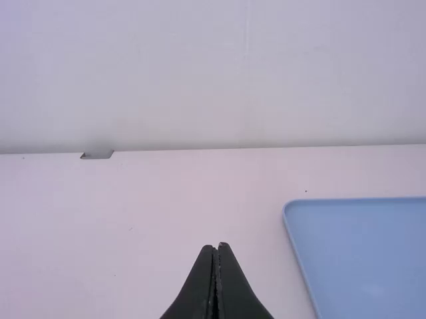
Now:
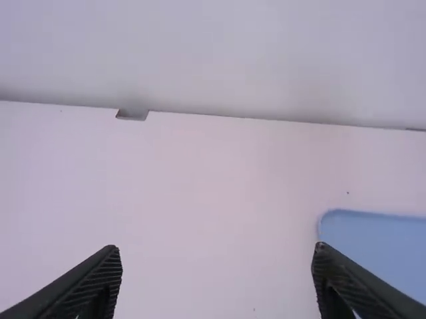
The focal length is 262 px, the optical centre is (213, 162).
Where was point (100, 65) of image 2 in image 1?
[68, 110]
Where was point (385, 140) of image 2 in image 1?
[330, 153]
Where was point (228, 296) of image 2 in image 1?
hidden
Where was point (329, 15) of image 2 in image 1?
[259, 53]
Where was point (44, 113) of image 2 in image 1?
[5, 159]
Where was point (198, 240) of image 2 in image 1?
[163, 244]
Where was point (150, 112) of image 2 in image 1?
[114, 152]
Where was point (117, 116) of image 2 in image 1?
[82, 157]
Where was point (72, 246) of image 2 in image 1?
[18, 265]
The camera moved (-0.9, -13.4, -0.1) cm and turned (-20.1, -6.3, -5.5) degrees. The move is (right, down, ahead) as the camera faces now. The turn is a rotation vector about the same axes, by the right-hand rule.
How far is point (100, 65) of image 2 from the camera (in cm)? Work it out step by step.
Match in image 1: (68, 110)
Lens distortion: small
Without the rotation = (68, 110) rotated by (20.1, 6.3, 5.5) degrees = (96, -6)
Disparity in y = -6 - 65 = -71 px
Pixels from centre = -6 - 162 = -168 px
Depth = (focal length × move down - pixels from centre × move ahead) / disparity = (262 × (-13.4) - (-168) × (-0.1)) / (-71) = (-3510.8 - 16.8) / (-71) = -3527.6 / (-71) = 49.7 cm
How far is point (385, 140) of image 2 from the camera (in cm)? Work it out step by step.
Match in image 1: (330, 153)
Lens distortion: small
Without the rotation = (330, 153) rotated by (20.1, 6.3, 5.5) degrees = (382, 67)
Disparity in y = 67 - 140 = -73 px
Pixels from centre = 67 - 162 = -95 px
Depth = (focal length × move down - pixels from centre × move ahead) / disparity = (262 × (-13.4) - (-95) × (-0.1)) / (-73) = (-3510.8 - 9.5) / (-73) = -3520.3 / (-73) = 48.2 cm
